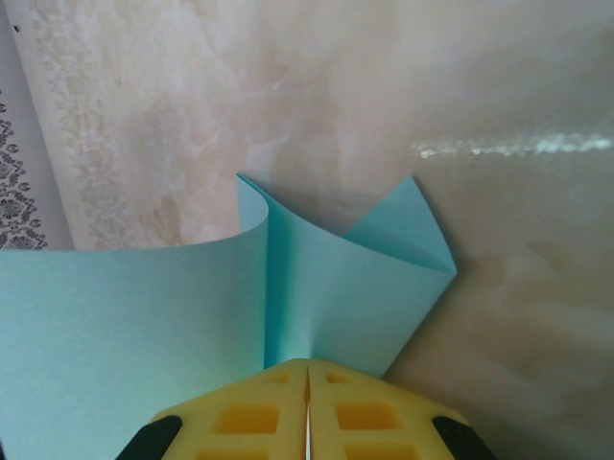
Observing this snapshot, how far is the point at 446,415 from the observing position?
6.3cm

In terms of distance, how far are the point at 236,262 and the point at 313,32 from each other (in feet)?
0.166

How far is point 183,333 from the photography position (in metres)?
0.075

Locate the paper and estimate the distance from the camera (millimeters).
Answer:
[317,297], 81 millimeters

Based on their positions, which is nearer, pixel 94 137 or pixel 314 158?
pixel 314 158

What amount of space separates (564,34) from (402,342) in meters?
0.055

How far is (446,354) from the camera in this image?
71 millimetres

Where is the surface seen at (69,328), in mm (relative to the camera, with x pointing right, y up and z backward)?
(-44, -17, -69)

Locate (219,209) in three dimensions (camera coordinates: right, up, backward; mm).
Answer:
(-31, 9, -135)

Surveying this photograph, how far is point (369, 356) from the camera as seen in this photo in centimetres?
7.8

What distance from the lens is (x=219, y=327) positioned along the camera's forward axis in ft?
0.258

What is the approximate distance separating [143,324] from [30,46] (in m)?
0.508

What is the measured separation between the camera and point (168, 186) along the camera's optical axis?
0.171m

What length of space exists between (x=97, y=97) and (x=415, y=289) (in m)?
0.249

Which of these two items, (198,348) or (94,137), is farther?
(94,137)

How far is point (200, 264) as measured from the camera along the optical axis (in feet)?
0.233

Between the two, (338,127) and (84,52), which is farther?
(84,52)

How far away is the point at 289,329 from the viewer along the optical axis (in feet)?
0.299
